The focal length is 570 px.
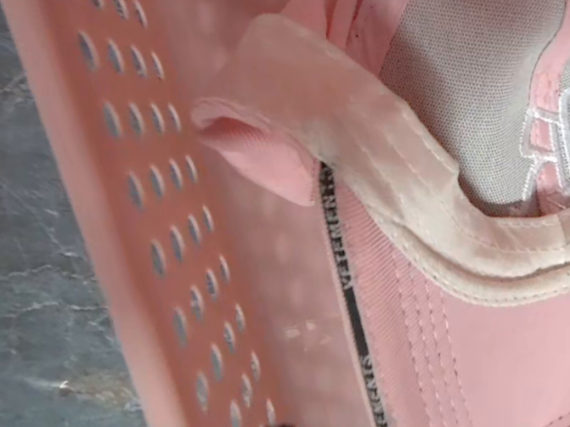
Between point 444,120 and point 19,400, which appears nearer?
point 444,120

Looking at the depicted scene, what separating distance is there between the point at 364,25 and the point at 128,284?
0.296 feet

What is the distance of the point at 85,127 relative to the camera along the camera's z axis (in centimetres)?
12.8

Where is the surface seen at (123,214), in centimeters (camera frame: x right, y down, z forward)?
(-3.0, -0.1, 13.3)

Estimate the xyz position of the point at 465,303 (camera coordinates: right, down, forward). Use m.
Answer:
(0.052, 0.025, 0.164)

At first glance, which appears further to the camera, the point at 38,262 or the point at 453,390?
the point at 38,262

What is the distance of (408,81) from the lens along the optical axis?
0.17 m

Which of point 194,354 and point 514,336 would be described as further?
point 514,336

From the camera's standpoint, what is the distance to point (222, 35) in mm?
200

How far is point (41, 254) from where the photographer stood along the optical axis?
0.711 feet

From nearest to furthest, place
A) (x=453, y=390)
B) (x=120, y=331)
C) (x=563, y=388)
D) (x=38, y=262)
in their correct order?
(x=120, y=331), (x=453, y=390), (x=563, y=388), (x=38, y=262)

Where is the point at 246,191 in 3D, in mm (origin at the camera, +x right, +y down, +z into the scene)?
(-10, -7, 205)

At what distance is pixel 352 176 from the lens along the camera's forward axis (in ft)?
0.43

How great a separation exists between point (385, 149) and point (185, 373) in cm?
6.1

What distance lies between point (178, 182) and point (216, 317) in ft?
0.12

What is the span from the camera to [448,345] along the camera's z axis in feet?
0.53

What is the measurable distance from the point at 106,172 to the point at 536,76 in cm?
12.3

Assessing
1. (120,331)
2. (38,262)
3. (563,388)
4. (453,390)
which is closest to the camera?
(120,331)

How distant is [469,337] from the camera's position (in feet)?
0.55

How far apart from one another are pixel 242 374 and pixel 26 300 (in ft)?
0.26

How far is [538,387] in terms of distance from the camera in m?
0.19

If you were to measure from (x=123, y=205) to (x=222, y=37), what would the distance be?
0.277ft

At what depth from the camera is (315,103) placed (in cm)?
13.1
